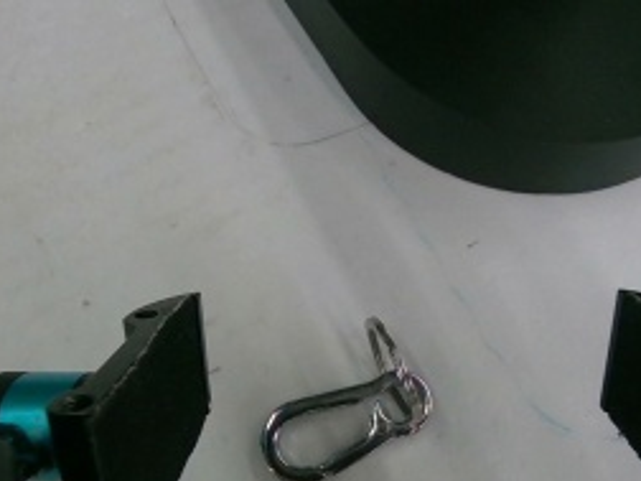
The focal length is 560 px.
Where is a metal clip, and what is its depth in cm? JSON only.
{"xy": [398, 393], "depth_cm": 15.7}
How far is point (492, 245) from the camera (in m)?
0.177
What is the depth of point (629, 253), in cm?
17.7
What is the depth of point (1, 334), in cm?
16.3
